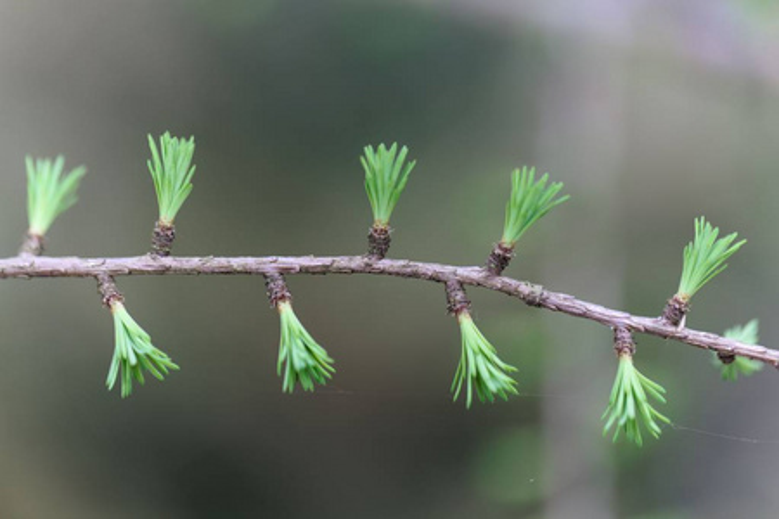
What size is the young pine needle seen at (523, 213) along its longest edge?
~1.7cm
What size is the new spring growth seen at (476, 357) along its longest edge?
~1.9cm
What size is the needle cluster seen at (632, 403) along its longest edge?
~1.4cm
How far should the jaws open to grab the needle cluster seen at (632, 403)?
~0.8cm
